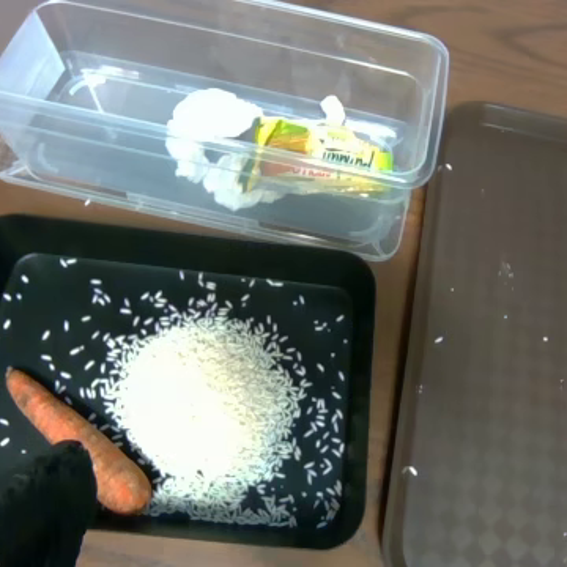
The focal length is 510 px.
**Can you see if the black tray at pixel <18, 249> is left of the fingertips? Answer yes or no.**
yes

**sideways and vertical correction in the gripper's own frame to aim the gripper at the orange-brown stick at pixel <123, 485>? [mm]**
Go 119mm left and 161mm down.

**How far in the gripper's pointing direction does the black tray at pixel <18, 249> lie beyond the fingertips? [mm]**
About 270mm.

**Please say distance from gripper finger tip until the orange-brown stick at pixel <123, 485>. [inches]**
Close to 9.6in.

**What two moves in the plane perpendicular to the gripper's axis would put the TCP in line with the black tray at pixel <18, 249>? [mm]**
It's 227mm left and 68mm down.

